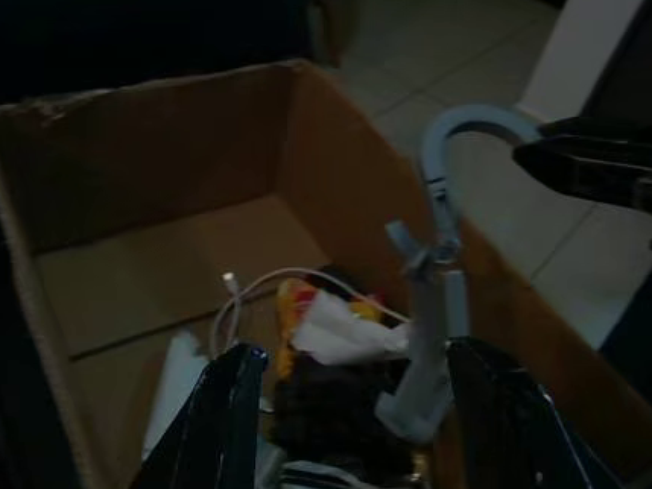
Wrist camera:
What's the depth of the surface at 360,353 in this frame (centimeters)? 48.6 cm
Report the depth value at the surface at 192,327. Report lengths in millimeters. 552 mm
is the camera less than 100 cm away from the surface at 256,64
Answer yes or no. yes
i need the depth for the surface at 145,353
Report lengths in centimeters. 52.7 cm
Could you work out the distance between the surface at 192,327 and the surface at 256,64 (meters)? 0.253 m
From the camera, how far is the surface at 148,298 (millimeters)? 566 mm
